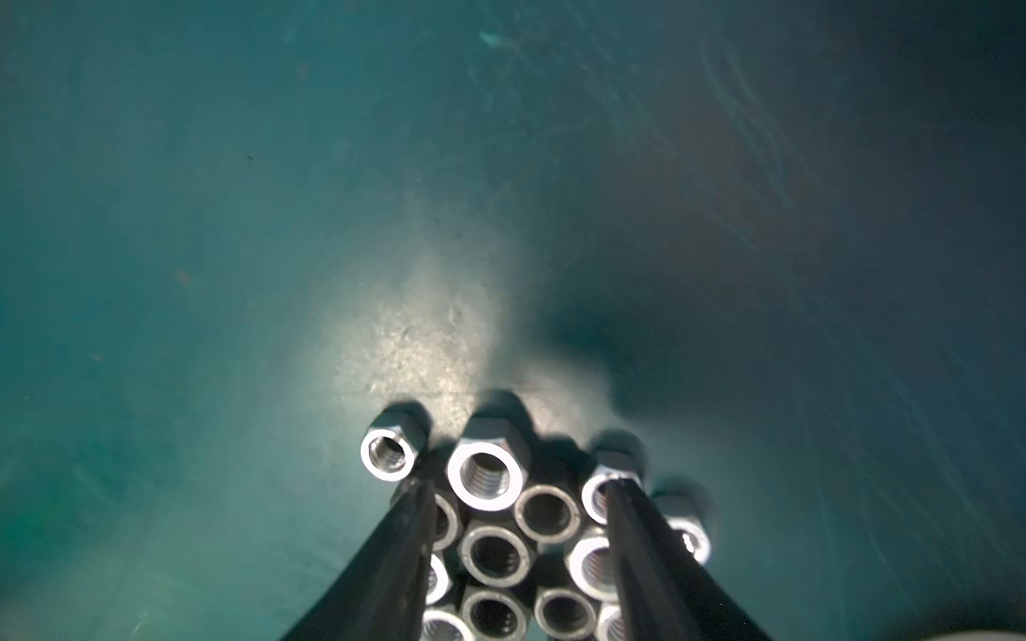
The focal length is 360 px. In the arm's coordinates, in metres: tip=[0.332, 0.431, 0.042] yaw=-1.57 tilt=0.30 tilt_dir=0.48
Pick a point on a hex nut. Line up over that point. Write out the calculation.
Hex nut: pixel (489, 461)
Going straight down, the gripper lands at: (520, 478)
Error right in the picture ~ -0.011 m
Error up in the picture ~ 0.000 m
Picture right, in the arm's axes = (cos(yaw), sin(yaw)) = (cos(-1.57), sin(-1.57)) = (0.001, -1.000)
Picture up, in the arm's axes = (-sin(yaw), cos(yaw)) = (1.000, 0.001)
Move = error right * picture right + error up * picture up = -0.011 * (0.001, -1.000) + 0.000 * (1.000, 0.001) = (0.000, 0.011) m
Target = tip + move = (0.332, 0.431) + (0.000, 0.011) = (0.332, 0.442) m
Length of the move = sqrt(0.000**2 + 0.011**2) = 0.011 m
Lined up before moving (within 0.02 m)? 0.011 < 0.02, so yes
